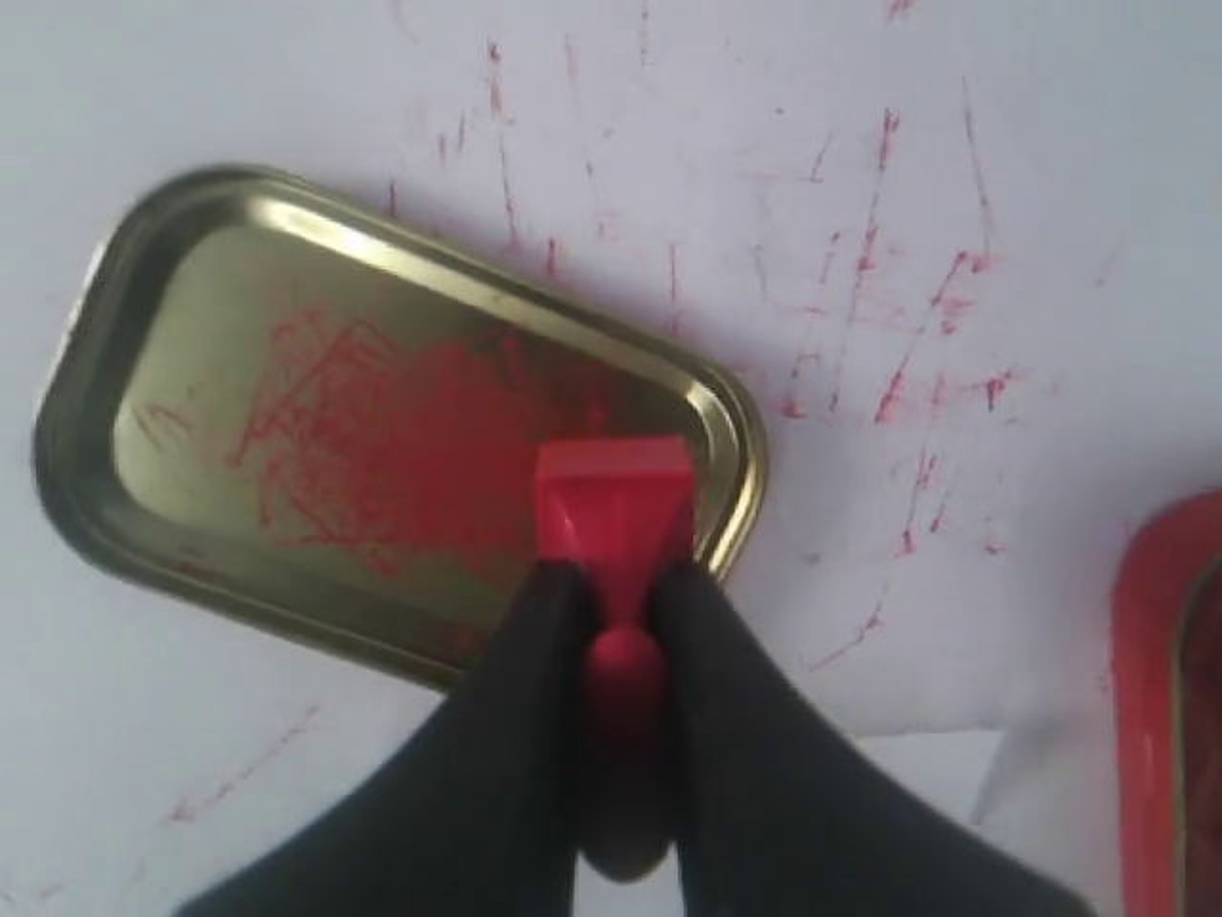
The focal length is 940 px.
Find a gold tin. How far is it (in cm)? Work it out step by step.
Pixel: (302, 402)
Edge pixels: (322, 647), (476, 262)
Size in the image = sqrt((476 - 322)^2 + (647 - 262)^2) = 415 px
Real size: about 8.4 cm
Depth = focal length * real size / size in the image = 940 * 8.4 / 415 = 19.0 cm
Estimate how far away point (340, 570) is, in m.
0.19
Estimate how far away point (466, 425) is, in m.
0.19
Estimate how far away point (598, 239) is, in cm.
18.9
